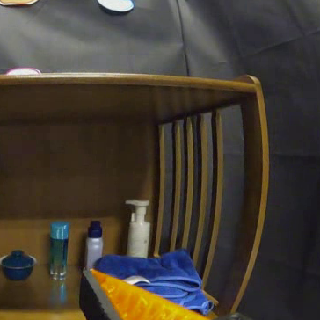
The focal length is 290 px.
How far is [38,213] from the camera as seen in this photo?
0.615 meters

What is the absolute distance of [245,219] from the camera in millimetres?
412

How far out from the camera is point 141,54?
1.070 meters

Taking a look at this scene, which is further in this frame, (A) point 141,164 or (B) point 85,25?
(B) point 85,25

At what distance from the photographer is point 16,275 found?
47.5 cm

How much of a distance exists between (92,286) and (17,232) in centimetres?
57.6

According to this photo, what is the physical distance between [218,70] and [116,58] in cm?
46.3

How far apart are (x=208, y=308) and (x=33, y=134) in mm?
557

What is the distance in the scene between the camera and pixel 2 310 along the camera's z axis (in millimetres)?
358

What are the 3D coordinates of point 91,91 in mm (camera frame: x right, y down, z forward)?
(-79, -97, 339)

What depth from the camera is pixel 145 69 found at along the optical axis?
1070mm

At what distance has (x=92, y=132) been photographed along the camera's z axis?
667mm

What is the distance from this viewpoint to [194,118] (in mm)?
594

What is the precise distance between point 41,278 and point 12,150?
33.8 cm

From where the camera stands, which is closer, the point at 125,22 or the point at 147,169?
the point at 147,169

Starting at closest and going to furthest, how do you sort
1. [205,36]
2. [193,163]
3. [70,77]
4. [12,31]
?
[70,77], [193,163], [12,31], [205,36]

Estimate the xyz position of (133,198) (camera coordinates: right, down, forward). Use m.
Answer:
(-0.061, 0.105, 0.703)

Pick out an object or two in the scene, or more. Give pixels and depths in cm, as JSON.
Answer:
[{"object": "blue cloth", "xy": [161, 274], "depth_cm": 44.3}]
